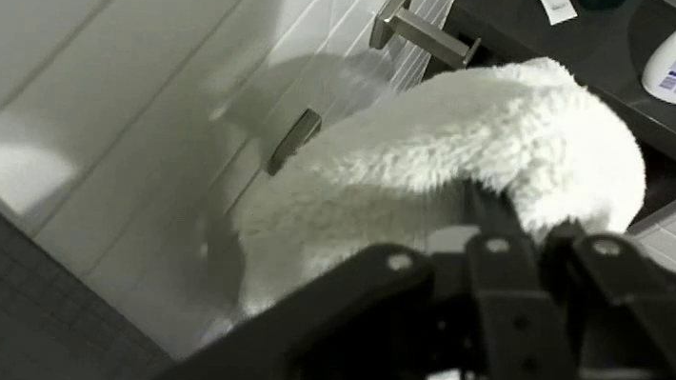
<question>Tell me which of the spot at pixel column 641, row 293 and the spot at pixel column 189, row 212 is more distant from the lens. Answer in JSON.</question>
<answer>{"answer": "spot at pixel column 189, row 212"}</answer>
<question>Report the depth value at the spot at pixel column 529, row 165. Measure in millimeters. Answer in JSON.</question>
<answer>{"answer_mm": 152}</answer>
<question>At what distance from the camera does the spot at pixel column 416, row 175 appear, in millimeters? Answer in JSON.</question>
<answer>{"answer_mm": 163}</answer>
<question>what is the distance from camera to the spot at pixel column 85, row 231 minus the distance to the spot at pixel column 516, row 311
Measure in millimeters. Answer in JSON.</question>
<answer>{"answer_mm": 202}</answer>
